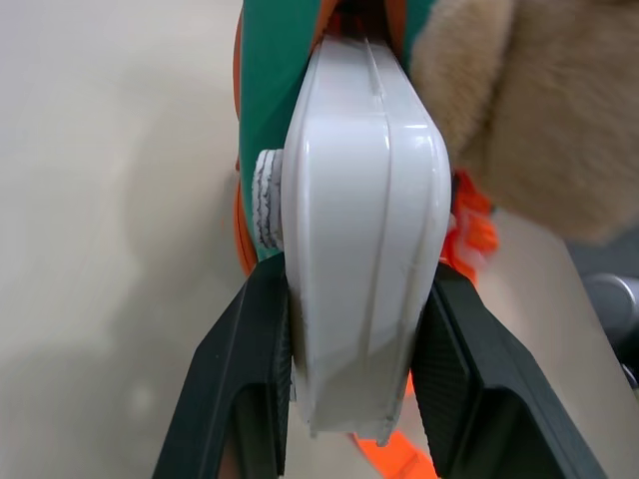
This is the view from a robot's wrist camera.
Estimate depth: the point at (348,276). Give it in inches. Number only.
2.6

Let me know whether the point at (344,382) is farther from the camera than 6 inches.
No

Let me check the distance from the point at (348,276) to the point at (409,150). Give it in inches. Number only.
0.9

